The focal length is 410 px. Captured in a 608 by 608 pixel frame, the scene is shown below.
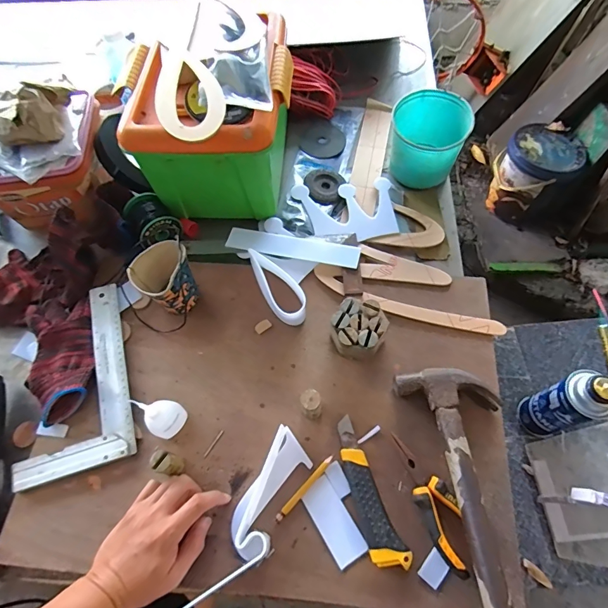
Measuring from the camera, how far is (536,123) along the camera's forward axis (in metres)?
1.294

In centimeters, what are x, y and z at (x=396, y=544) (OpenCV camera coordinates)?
(10.0, 26.1, 44.0)

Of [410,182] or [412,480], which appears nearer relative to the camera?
[412,480]

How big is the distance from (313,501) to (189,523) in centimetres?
14.2

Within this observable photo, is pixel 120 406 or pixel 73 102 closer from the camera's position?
pixel 120 406

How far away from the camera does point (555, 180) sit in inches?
48.65

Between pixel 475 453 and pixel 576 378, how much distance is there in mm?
192

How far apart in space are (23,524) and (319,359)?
1.346ft

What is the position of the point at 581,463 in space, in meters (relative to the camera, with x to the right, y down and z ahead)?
(0.365, 0.211, 0.534)

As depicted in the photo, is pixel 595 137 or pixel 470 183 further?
pixel 470 183

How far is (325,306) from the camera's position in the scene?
597 mm

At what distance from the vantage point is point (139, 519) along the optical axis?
0.445 m

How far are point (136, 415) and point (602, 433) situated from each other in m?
0.586

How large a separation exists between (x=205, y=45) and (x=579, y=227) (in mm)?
1290

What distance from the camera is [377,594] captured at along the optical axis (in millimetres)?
442

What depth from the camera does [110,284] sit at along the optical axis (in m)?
0.617

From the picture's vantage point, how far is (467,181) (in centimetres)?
150.1

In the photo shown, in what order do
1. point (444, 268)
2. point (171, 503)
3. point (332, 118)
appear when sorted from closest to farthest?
point (171, 503)
point (444, 268)
point (332, 118)

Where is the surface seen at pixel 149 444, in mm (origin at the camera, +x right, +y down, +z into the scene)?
(-197, 180, 518)

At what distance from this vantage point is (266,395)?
0.541 metres

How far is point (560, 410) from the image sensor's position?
582 millimetres

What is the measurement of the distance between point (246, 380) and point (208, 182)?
29.8 centimetres

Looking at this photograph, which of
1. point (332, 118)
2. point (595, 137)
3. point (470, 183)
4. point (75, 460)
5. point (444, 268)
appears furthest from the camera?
point (470, 183)
